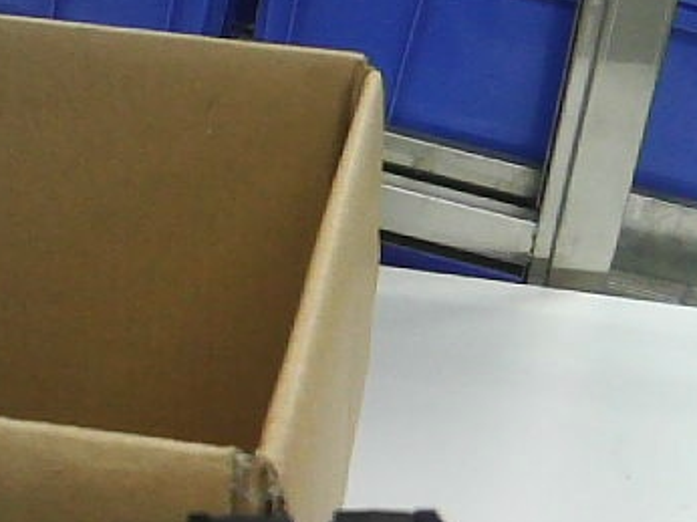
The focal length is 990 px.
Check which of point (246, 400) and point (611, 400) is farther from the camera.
Point (611, 400), by depth.
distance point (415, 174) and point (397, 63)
Somewhere around 9.4 cm.
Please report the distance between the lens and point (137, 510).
Point (137, 510) sits about 15.5 cm away.
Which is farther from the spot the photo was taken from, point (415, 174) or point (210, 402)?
Point (415, 174) is the more distant one.
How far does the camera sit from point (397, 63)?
About 83.8 cm from the camera.
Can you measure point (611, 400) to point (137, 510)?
roughly 57.4 cm
